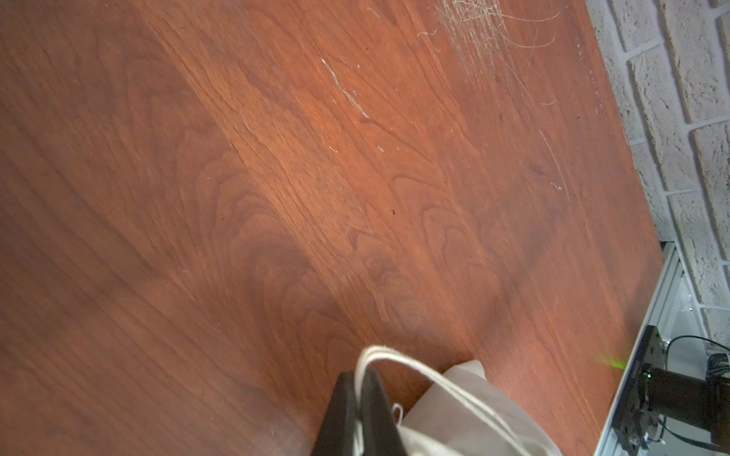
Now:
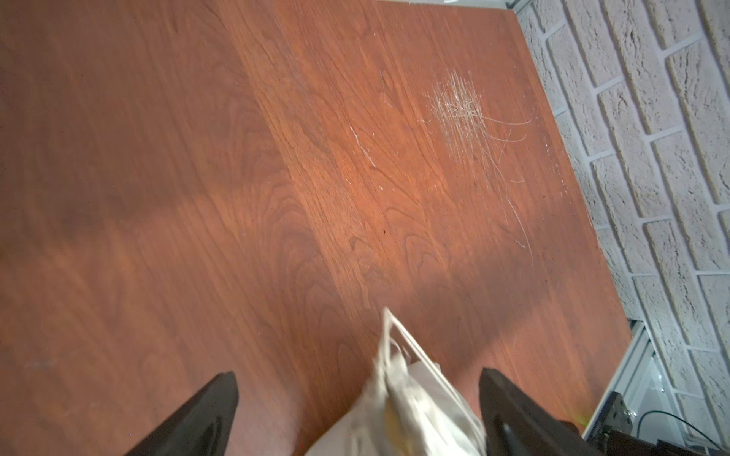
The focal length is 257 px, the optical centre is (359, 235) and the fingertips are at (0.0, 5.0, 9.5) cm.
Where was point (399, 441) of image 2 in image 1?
out of view
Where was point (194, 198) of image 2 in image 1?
[80, 233]
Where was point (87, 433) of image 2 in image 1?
out of view
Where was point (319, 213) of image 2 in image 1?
[298, 208]
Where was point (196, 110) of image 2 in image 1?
[40, 72]
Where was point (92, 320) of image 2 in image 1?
out of view
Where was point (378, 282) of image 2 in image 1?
[394, 283]
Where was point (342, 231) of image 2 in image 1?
[336, 227]
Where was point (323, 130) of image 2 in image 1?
[280, 72]
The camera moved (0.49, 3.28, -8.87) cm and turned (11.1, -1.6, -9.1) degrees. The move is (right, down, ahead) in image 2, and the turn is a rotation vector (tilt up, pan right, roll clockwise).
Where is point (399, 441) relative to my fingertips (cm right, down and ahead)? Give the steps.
Same point in image 1: out of view, so can't triangulate
Depth ≈ 19.4 cm
Right of the camera ≈ 3.0 cm
Down from the camera ≈ 14.6 cm
Offset = (right, down, depth) − fingertips = (3.0, 14.6, 19.4) − (0.0, 5.0, 9.5) = (3.0, 9.6, 9.9) cm
If I closed now, would that point be between the fingertips? no
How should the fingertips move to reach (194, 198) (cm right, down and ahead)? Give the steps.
Same point in image 1: (80, 233)
Lens distortion: small
Corrected for the turn = (80, 233) rotated by (-11.1, 1.6, 9.1) degrees = (95, 240)
Disparity in x = 95 − 194 = -99 px
Pixels from centre = 95 − 359 = -264 px
Depth = (focal length × move right − pixels from centre × move ahead) / disparity = (257 × 0.49 − (-264) × (-8.87)) / (-99) = (125.93 − 2341.68) / (-99) = -2215.75 / (-99) = 22.4 cm
Right of the camera ≈ -14.5 cm
Down from the camera ≈ -3.0 cm
Offset = (right, down, depth) − fingertips = (-14.5, -3.0, 22.4) − (0.0, 5.0, 9.5) = (-14.5, -8.0, 12.9) cm
If I closed now, would that point be between the fingertips? no
